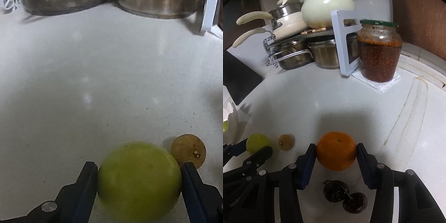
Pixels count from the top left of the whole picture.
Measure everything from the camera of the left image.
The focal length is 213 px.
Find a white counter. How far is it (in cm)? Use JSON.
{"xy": [106, 93], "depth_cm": 20.4}
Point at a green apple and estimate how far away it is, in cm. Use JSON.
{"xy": [139, 181], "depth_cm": 9.5}
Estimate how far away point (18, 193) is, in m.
0.134
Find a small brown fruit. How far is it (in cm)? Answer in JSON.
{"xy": [188, 151], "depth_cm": 14.1}
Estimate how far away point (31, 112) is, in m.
0.185
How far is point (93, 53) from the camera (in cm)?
24.6
